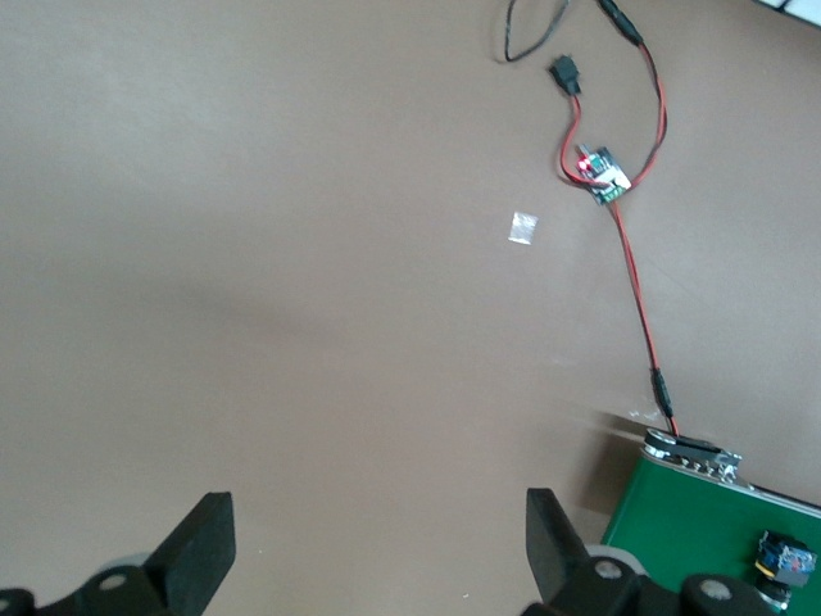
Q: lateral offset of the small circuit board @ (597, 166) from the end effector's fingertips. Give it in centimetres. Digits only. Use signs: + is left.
-19.5
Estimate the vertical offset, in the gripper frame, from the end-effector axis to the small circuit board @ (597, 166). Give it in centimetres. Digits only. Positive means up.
18.2
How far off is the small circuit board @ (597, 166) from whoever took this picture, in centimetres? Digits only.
50.3
